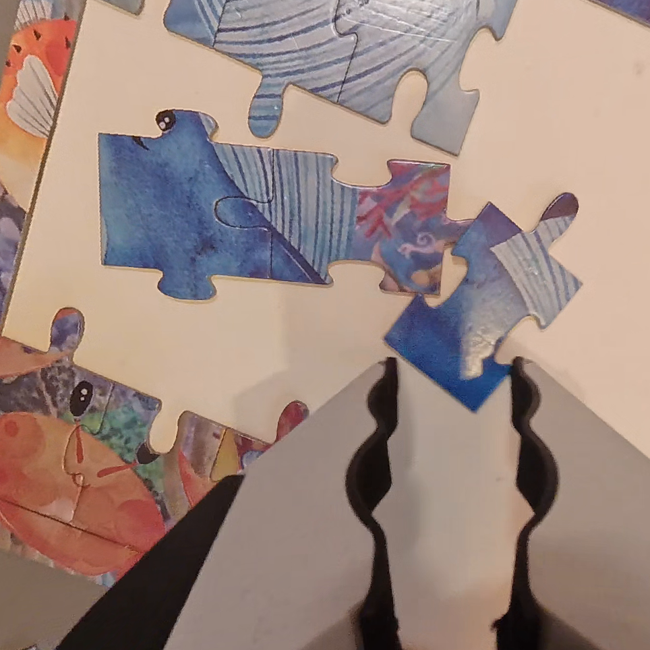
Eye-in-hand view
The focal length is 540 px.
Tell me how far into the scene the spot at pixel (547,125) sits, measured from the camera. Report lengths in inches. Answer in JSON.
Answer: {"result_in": 5.7}
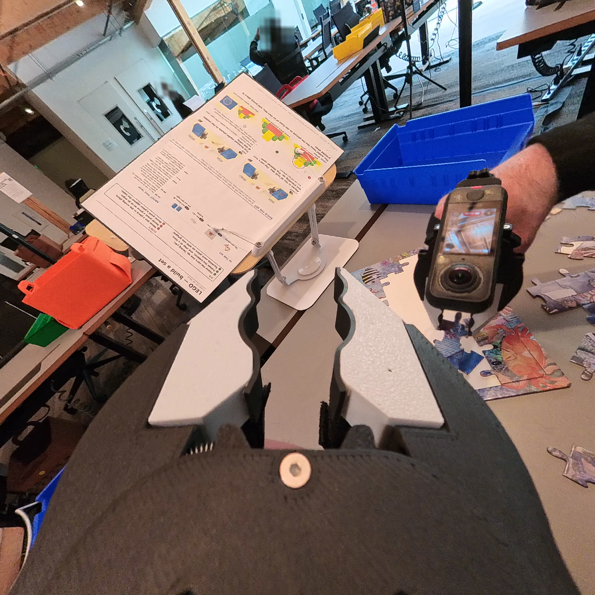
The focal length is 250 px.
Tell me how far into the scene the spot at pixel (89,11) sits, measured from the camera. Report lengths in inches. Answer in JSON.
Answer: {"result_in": 189.2}
